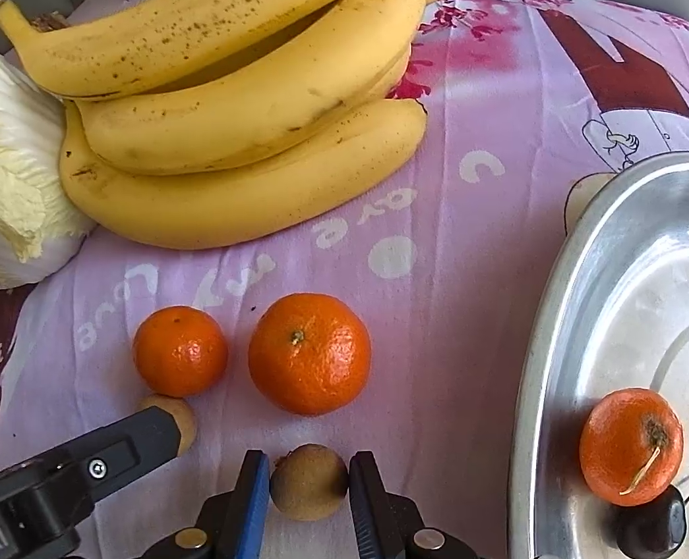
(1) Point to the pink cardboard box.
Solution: I don't see the pink cardboard box anywhere in the frame.
(2) How far into the scene is pixel (x=131, y=553), counting from the camera (centimetres)?
Solution: About 13.7 cm from the camera.
(3) Camera distance of the tangerine at (x=630, y=446) (centimetres)?
Solution: 9.7 cm from the camera.
(4) Depth to pixel (x=188, y=505), please. In centimetres, please.
Solution: Its depth is about 14.4 cm.
(5) At which pixel can you see a steel plate, and how far away, in centimetres?
Solution: (x=548, y=353), 11.1 cm
